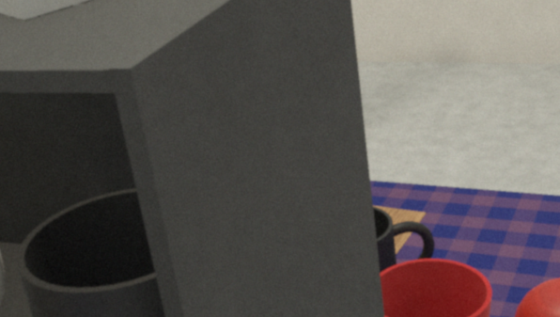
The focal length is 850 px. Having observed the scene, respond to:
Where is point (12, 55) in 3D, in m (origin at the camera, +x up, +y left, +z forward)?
(0.031, 0.079, 0.251)

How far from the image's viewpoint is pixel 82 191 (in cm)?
50.3

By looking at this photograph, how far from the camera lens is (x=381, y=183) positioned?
97.1 centimetres

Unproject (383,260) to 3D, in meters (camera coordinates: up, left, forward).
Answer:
(-0.085, -0.087, 0.720)

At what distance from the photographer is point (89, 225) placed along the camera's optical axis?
14.34 inches

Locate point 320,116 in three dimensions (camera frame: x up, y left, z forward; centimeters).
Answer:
(1.8, -1.7, 35.8)

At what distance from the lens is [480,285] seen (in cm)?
60.1

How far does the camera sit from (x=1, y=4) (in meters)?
0.30

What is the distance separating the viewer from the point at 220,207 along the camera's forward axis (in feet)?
0.90

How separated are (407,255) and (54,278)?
0.52 m

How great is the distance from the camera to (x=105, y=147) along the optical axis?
1.580ft

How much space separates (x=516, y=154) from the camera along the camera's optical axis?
278.4cm

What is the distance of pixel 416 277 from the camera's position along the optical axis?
0.63 meters
